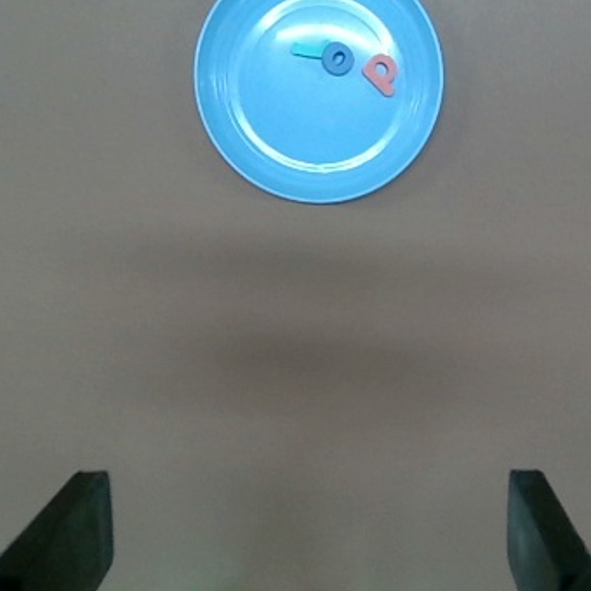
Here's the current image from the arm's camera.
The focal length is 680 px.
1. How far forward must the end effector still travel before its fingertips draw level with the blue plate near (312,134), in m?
0.41 m
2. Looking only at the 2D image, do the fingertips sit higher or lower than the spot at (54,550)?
higher
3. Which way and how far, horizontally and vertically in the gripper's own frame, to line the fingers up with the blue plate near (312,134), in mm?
26 mm left; 106 mm up
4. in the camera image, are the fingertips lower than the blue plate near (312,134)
yes
